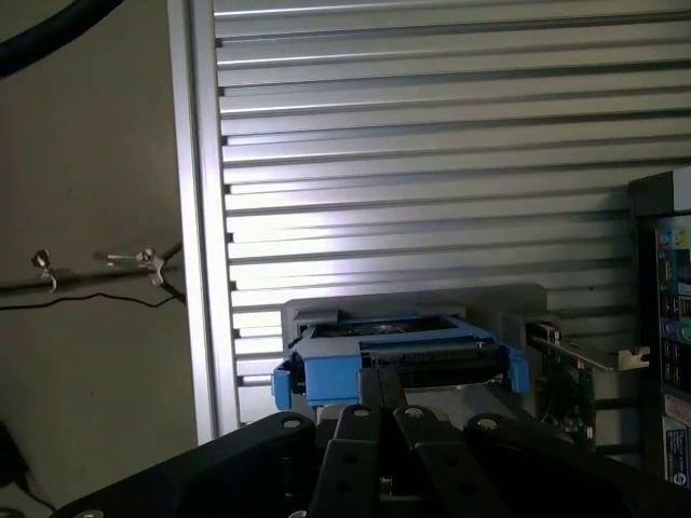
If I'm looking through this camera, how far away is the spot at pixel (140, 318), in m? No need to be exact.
1.21m.
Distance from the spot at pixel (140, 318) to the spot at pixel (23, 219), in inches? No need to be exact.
18in.
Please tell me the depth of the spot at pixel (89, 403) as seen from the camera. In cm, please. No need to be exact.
122cm.
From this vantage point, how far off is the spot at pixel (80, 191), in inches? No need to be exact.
48in.
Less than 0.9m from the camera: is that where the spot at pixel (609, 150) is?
Yes.
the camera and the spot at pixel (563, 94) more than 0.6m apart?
No.
